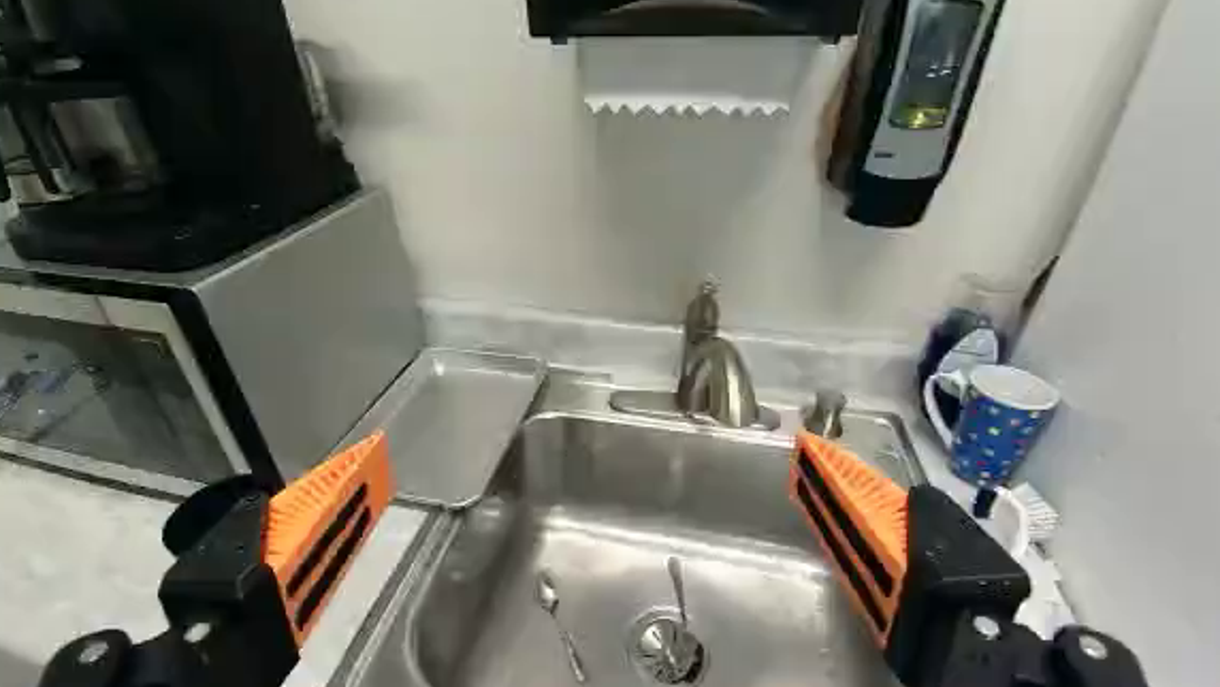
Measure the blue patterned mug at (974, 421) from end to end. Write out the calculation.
True size ≈ 13.9 cm
Opposite edges: (949, 459), (1010, 367)
Size in the image = √((1010 - 949)² + (459 - 367)²) = 110 px
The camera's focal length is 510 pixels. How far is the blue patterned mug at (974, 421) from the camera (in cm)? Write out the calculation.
Distance = focal length × true size / size in the image = 510 × 13.9 / 110 = 64.4 cm
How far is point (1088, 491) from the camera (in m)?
0.53
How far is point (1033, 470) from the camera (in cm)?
61.4
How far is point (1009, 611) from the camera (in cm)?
10.8
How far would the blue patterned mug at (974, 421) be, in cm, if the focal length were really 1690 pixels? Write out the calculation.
Distance = focal length × true size / size in the image = 1690 × 13.9 / 110 = 213.6 cm
